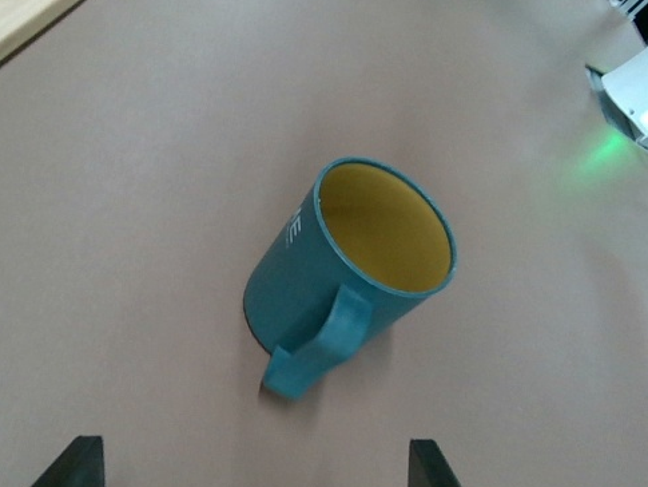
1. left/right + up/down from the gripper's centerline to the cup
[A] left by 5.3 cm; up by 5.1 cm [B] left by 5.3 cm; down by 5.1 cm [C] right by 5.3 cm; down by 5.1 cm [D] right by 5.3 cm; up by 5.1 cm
D
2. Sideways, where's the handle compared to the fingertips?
right by 1.2 cm
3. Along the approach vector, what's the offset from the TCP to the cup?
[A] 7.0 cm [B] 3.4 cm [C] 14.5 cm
C
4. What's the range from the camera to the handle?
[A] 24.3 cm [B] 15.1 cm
A
